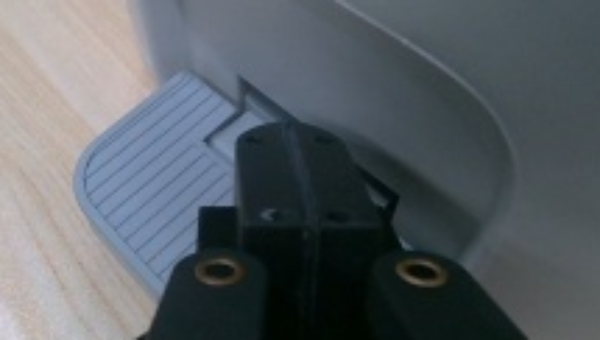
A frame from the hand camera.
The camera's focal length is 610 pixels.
ribbed pedal position in the image	(x=163, y=176)
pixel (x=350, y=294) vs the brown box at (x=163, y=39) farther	not in this picture
